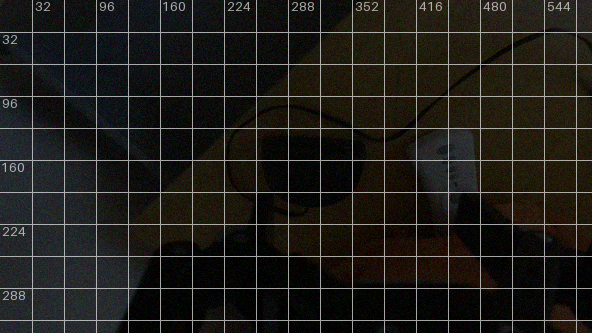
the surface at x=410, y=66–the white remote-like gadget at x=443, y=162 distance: 9.7 cm
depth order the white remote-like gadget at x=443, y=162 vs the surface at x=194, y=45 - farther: The surface at x=194, y=45
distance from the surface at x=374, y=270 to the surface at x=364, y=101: 15.9 cm
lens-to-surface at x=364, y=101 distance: 33.3 cm
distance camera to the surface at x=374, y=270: 30.6 cm
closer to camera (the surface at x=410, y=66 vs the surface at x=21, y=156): The surface at x=410, y=66
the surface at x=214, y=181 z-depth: 35.1 cm
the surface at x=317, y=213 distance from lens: 37.2 cm
